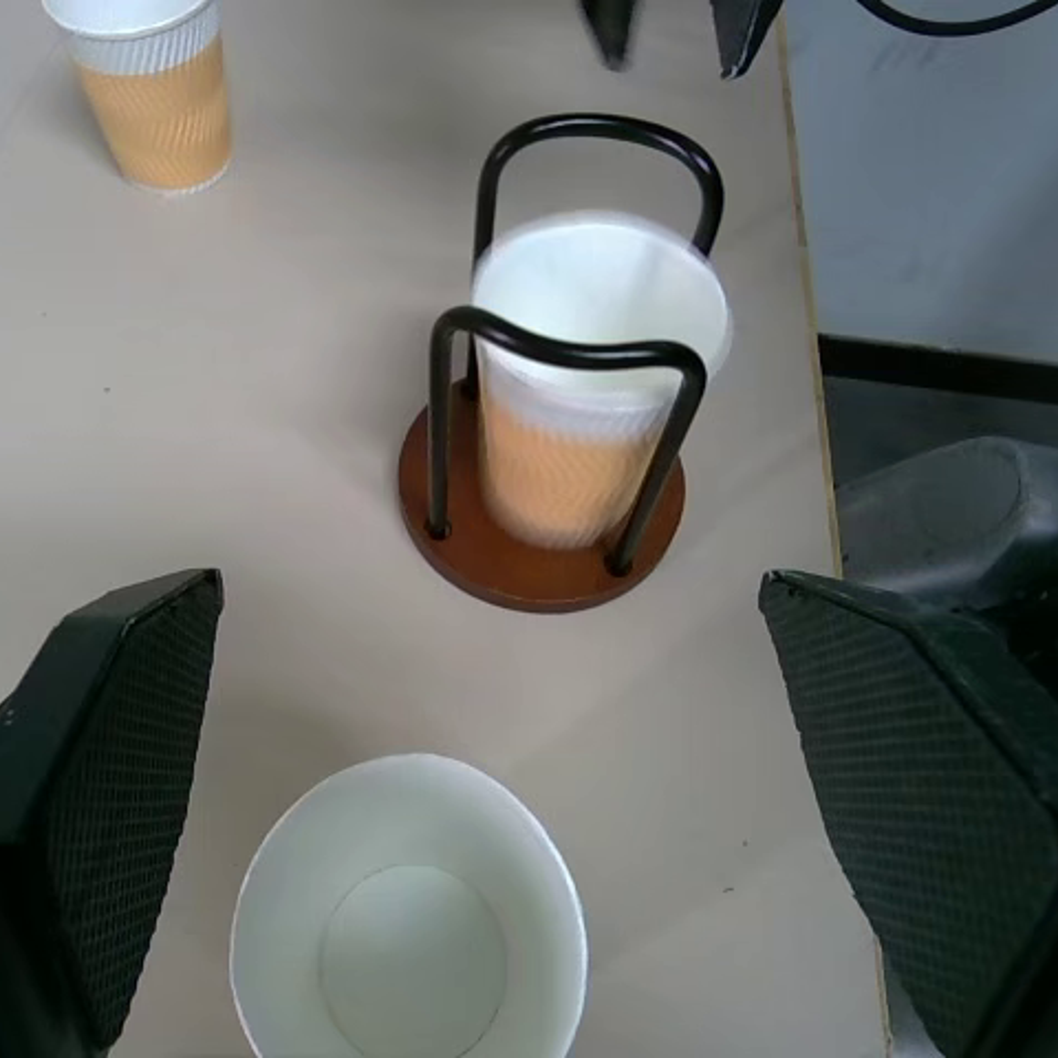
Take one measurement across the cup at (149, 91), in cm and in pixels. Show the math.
True size ~ 5.9 cm
Edge pixels: (89, 99), (225, 83)
Size in the image = sqrt((225 - 89)**2 + (99 - 83)**2) = 137 px
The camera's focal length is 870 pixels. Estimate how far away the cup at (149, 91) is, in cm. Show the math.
Depth = focal length * true size / size in the image = 870 * 5.9 / 137 = 37.5 cm
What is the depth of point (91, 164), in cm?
42.7
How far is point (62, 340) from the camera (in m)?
0.376
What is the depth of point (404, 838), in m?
0.239
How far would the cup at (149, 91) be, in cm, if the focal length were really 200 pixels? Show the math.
Depth = focal length * true size / size in the image = 200 * 5.9 / 137 = 8.6 cm
